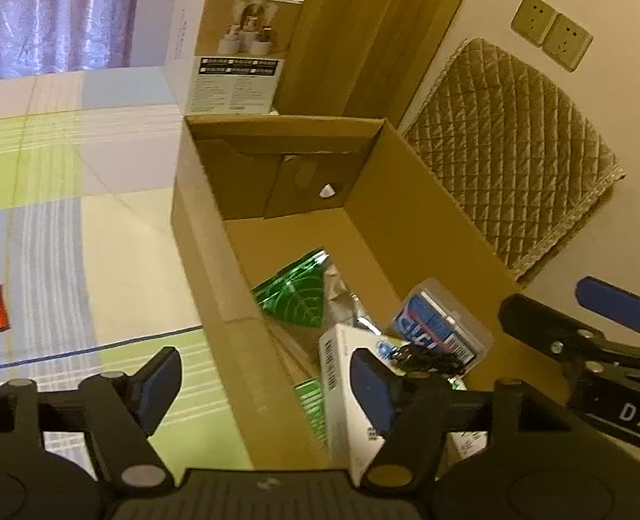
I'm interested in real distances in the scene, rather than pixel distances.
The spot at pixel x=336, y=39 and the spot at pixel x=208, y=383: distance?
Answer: Approx. 665 mm
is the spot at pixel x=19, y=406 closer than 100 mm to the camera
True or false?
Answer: True
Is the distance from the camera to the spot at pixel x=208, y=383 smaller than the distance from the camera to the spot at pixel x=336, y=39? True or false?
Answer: True
